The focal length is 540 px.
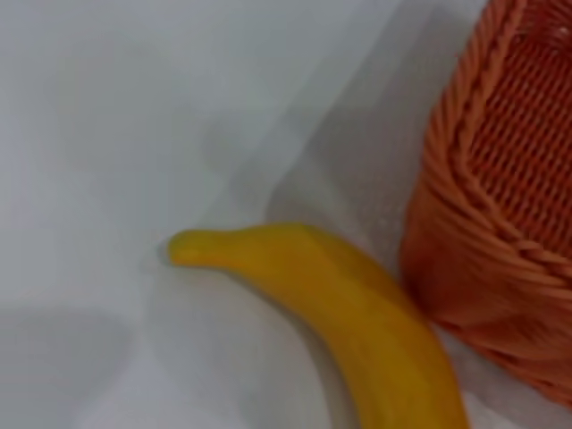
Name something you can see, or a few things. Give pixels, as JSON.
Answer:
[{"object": "banana", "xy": [357, 305]}]

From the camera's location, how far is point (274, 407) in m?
0.218

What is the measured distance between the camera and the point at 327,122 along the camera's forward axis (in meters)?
0.274

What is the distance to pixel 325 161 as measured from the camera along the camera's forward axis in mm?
268

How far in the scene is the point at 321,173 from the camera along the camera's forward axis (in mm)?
262

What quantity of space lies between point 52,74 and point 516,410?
0.839 feet

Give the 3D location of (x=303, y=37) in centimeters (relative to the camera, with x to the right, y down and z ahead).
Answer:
(1.3, -9.8, 29.7)

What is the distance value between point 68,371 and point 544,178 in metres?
0.236

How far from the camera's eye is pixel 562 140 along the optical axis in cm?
28.7

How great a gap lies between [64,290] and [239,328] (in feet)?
0.234

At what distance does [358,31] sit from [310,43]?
0.101 ft

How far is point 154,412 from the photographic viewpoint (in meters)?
0.208

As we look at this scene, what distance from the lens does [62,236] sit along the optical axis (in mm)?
226

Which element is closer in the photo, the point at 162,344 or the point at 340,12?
the point at 162,344

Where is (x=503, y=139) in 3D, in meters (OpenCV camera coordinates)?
(0.114, -0.039, 0.280)

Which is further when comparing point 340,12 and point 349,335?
point 340,12

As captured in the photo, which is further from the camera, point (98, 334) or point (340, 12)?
point (340, 12)

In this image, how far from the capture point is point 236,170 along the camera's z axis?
0.254 m
